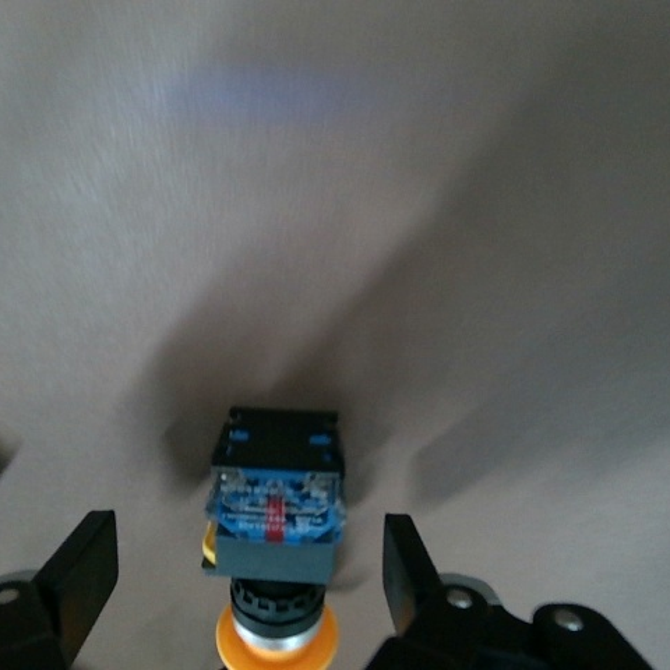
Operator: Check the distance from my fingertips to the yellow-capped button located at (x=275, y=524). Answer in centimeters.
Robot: 2.5 centimeters.
